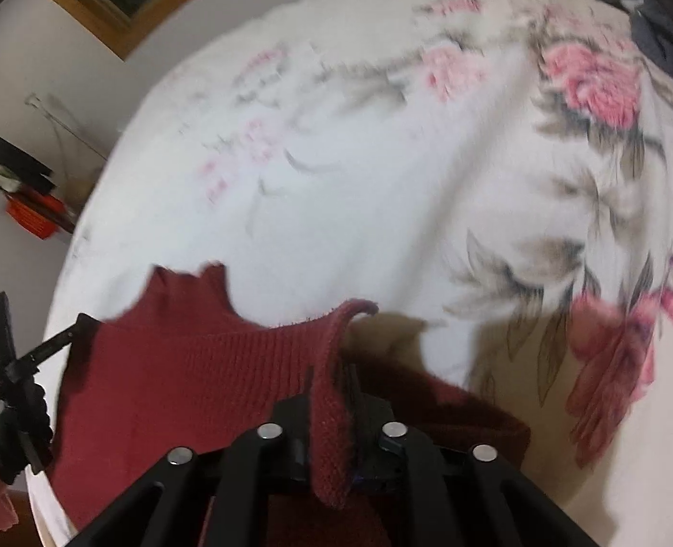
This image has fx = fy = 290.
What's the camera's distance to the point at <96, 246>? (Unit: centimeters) 46.3 centimeters
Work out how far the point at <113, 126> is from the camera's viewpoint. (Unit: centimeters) 165.5 centimeters
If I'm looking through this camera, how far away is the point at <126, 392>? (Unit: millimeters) 217 millimeters
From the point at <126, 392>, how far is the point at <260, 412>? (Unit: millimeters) 179 millimeters
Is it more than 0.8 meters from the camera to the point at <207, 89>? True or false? false
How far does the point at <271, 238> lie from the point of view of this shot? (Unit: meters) 0.233 meters
